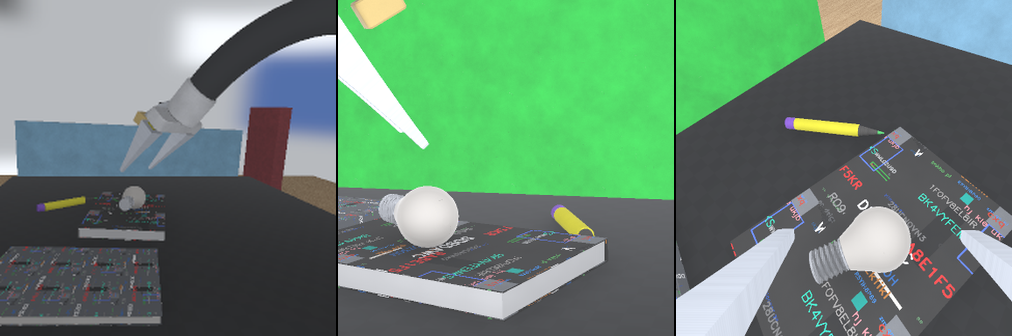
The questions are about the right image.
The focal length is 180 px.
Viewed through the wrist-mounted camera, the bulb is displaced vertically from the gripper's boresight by 3 centimetres down.
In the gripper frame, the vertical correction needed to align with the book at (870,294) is 8 centimetres down.
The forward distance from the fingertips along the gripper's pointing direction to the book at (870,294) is 5 centimetres.
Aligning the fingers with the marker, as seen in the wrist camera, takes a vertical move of 6 centimetres up.
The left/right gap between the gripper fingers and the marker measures 5 centimetres to the left.
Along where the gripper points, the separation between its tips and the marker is 18 centimetres.
